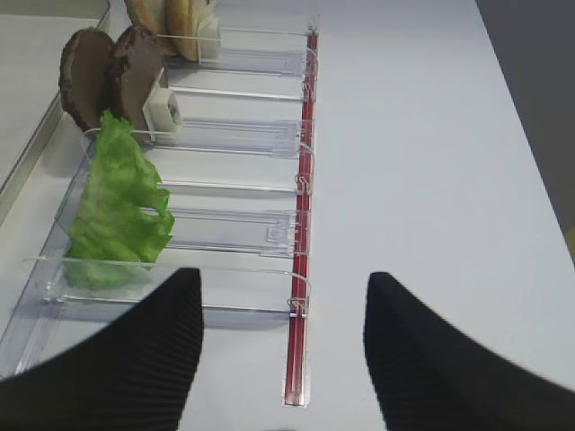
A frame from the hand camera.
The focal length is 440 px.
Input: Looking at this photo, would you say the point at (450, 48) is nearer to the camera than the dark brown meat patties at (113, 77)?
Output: no
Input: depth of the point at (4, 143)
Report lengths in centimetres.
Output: 38.1 cm
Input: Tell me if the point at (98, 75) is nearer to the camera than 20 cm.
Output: no
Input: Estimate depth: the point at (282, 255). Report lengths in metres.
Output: 0.326 m
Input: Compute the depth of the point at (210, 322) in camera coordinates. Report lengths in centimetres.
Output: 29.4 cm
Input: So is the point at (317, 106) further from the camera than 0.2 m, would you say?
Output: yes
